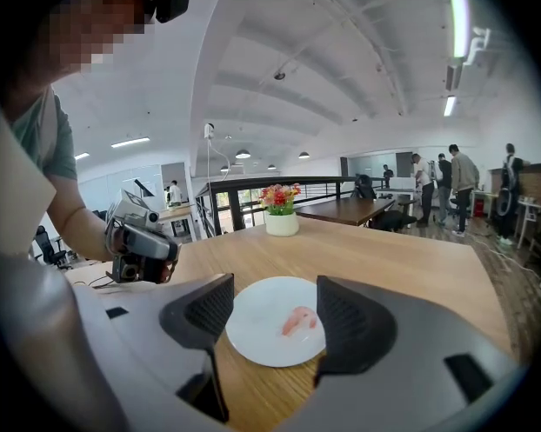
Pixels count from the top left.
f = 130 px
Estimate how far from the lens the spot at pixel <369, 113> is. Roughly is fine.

roughly 339 centimetres

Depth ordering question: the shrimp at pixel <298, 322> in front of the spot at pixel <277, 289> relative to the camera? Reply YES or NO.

YES

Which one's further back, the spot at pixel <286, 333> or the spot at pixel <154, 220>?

the spot at pixel <154, 220>

